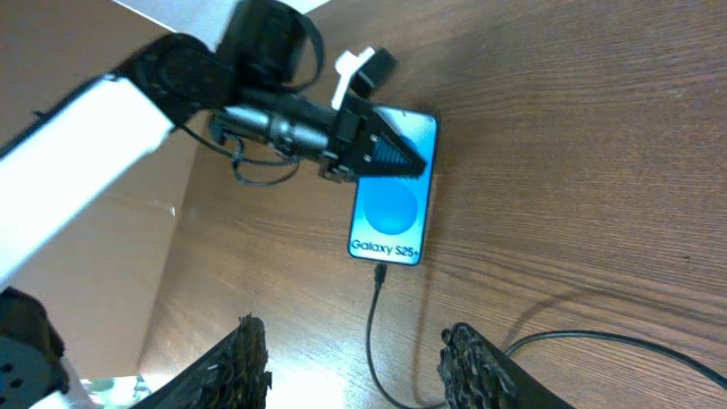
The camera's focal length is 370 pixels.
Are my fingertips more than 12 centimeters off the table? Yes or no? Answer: yes
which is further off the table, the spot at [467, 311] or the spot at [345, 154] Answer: It's the spot at [345, 154].
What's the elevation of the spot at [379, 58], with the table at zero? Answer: It's 9.3 centimeters up.
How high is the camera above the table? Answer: It's 32.0 centimeters up.
